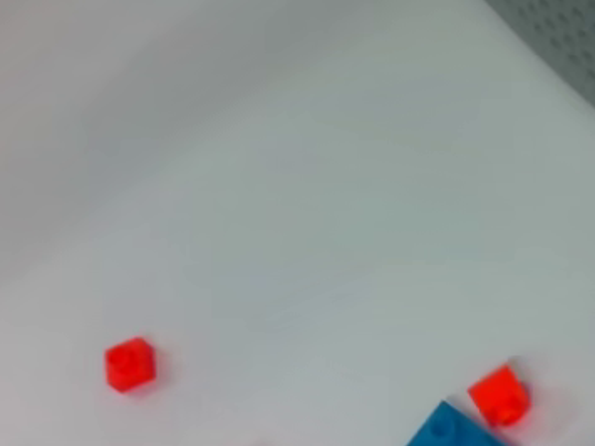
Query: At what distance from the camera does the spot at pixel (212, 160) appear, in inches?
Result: around 17.4 inches
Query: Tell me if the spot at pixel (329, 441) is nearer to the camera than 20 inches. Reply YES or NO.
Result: YES
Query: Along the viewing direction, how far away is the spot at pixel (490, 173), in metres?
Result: around 0.377 metres
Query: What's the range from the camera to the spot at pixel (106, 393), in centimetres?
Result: around 40.4 centimetres
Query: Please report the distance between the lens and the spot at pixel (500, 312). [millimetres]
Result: around 347 millimetres
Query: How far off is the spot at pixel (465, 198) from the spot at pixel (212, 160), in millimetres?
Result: around 120 millimetres
